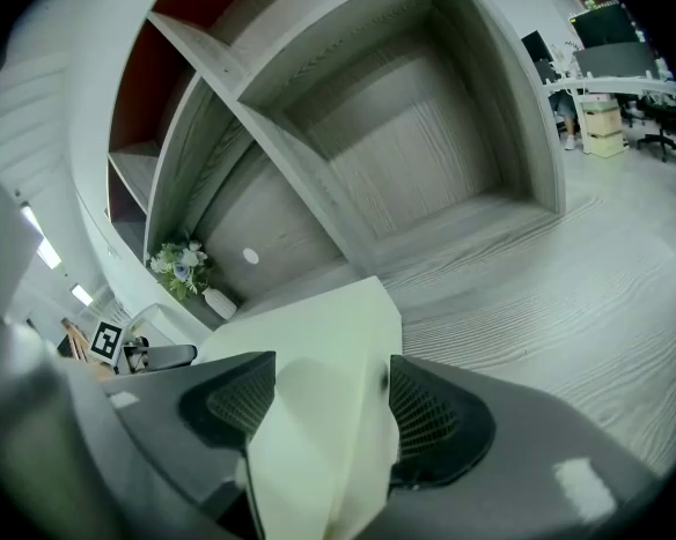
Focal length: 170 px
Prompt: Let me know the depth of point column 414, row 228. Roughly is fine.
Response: Approx. 272 millimetres

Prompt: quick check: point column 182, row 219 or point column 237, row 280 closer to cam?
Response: Point column 182, row 219

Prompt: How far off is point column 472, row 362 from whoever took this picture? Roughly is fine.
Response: Approx. 101 millimetres

